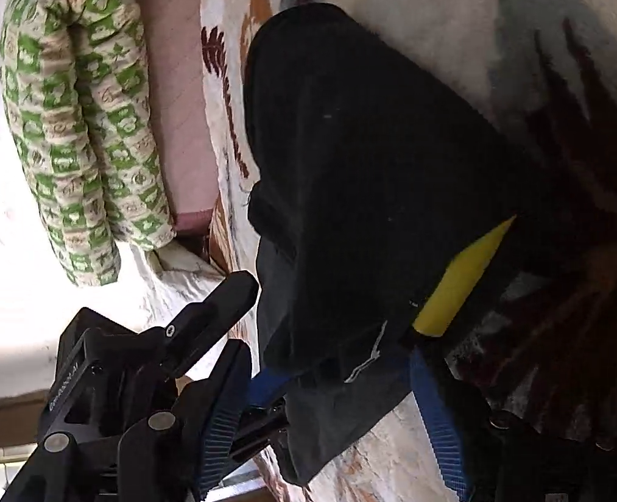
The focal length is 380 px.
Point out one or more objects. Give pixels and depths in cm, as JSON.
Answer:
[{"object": "green patterned bolster", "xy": [85, 111], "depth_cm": 39.9}, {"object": "pink sheet", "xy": [189, 75], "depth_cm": 45.1}, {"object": "yellow label", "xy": [463, 282], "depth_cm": 8.8}]

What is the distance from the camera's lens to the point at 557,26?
2.17 inches

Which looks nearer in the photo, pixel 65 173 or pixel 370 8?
pixel 370 8

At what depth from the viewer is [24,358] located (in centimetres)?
118.6

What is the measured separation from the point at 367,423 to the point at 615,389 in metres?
0.16

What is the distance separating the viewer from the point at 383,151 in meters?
0.09

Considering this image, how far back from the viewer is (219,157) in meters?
0.52

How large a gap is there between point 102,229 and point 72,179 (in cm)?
10.4

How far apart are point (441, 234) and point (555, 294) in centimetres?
3.2

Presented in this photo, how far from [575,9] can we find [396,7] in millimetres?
68

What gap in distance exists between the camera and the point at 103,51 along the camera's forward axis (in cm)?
34.0

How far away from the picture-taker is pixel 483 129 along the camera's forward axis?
81 millimetres

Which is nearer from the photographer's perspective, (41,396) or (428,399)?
(428,399)

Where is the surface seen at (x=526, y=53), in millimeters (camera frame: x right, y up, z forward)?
(49, 45, 66)

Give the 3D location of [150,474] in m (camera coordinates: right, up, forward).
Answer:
(-0.031, -0.043, 0.059)

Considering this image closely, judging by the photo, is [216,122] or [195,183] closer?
[216,122]

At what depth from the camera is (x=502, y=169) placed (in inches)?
2.97

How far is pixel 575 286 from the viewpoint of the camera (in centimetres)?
6.9
